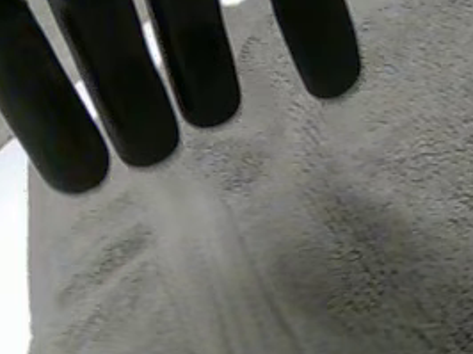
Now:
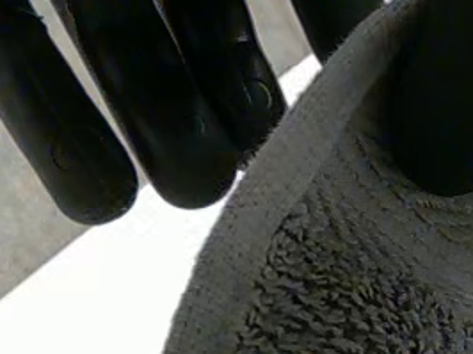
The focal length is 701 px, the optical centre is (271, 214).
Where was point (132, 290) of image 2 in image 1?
[12, 225]
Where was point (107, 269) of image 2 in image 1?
out of view
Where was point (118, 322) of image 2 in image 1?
out of view
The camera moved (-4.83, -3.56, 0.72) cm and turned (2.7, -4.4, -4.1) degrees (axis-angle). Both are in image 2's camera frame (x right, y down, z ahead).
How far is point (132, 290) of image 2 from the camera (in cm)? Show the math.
Same point in image 1: (12, 225)
Lens distortion: small
Corrected for the turn = (12, 225) rotated by (-2.7, 4.4, 4.1) degrees = (70, 241)
Shift in x = 70 - 132 = -62 px
Pixels from centre = 70 - 271 = -201 px
Depth = (focal length * move right - pixels from centre * move ahead) / shift = (701 * (-4.83) - (-201) * 0.72) / (-62) = (-3385.83 - (-144.72)) / (-62) = -3241.11 / (-62) = 52.3 cm
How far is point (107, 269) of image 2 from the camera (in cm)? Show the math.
Same point in image 1: out of view, so can't triangulate
Depth by eye ≈ 55.4 cm
